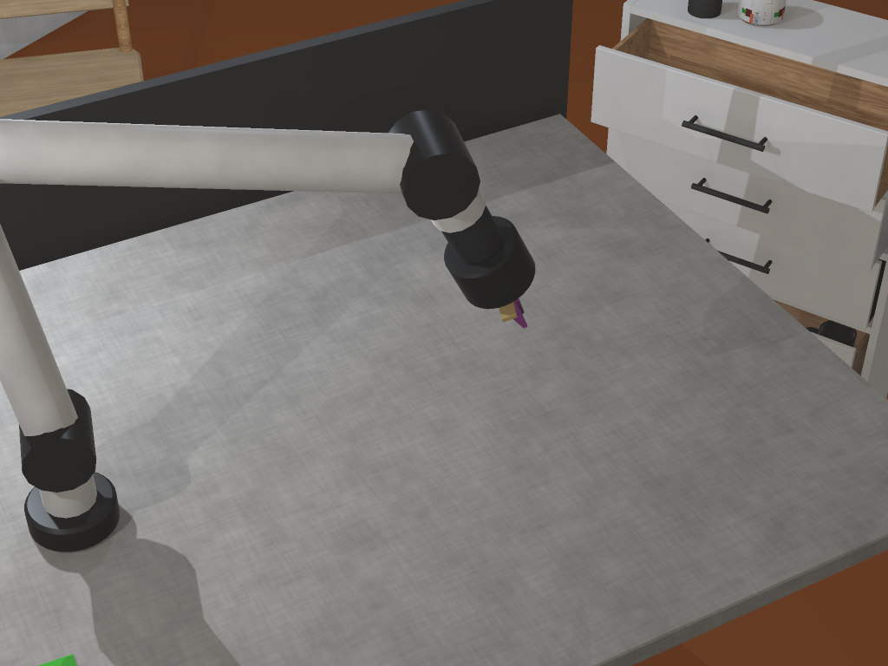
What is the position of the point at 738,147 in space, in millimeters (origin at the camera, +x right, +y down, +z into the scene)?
(506, -318, 2651)

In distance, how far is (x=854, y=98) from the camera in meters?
2.702

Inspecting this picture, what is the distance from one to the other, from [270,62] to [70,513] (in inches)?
28.09

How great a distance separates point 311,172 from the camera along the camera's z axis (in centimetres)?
144.7

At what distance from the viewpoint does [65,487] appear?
5.306 feet

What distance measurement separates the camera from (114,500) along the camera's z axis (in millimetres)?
1684

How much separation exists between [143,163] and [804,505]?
0.824m

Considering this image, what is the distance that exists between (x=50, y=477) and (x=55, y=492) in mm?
40

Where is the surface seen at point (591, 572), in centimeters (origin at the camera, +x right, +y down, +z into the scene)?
(15.8, 25.6, 164.5)

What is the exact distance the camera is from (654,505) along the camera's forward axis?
172.3 centimetres

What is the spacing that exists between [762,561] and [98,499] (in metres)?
0.723

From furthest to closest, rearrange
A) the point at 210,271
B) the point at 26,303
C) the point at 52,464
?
the point at 210,271 > the point at 52,464 > the point at 26,303

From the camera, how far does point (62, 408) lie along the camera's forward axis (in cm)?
157.8

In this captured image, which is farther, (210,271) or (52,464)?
(210,271)

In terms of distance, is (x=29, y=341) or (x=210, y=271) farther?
(x=210, y=271)

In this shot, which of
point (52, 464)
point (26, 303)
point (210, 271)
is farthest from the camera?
point (210, 271)

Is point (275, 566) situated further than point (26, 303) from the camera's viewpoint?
Yes

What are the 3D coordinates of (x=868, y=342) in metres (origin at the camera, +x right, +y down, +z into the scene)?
(0.798, 0.019, 2.900)

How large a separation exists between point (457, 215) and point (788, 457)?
1.753 ft

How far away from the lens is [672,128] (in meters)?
2.706

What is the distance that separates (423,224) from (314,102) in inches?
8.92

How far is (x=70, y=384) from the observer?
1.884 metres

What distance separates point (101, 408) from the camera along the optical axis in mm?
1850
